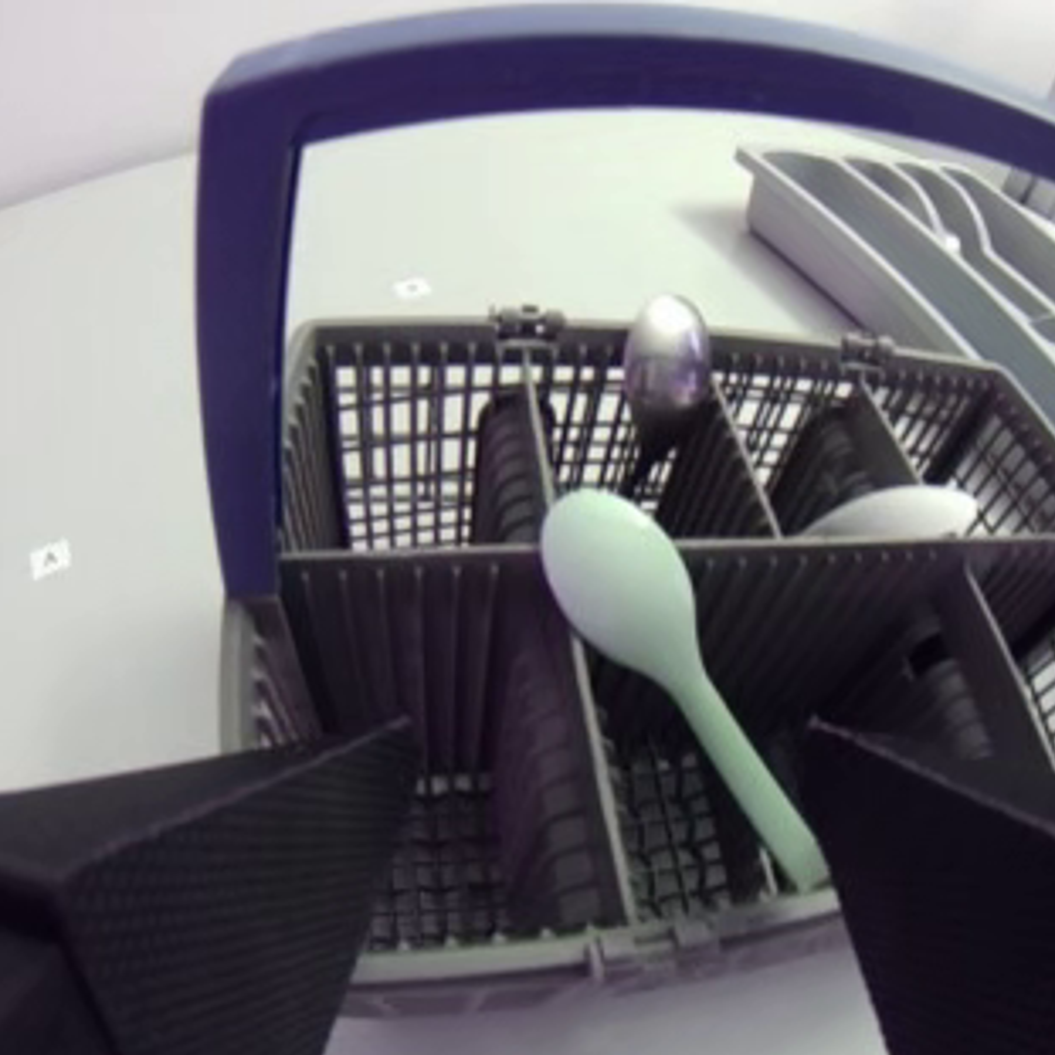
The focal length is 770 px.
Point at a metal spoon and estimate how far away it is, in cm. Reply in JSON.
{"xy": [666, 340], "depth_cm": 19.2}
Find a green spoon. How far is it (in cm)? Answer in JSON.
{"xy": [615, 564], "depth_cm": 14.2}
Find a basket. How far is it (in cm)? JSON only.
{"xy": [585, 876], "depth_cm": 12.8}
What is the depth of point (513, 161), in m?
0.51
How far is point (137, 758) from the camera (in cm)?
21.0
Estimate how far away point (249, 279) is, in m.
0.08
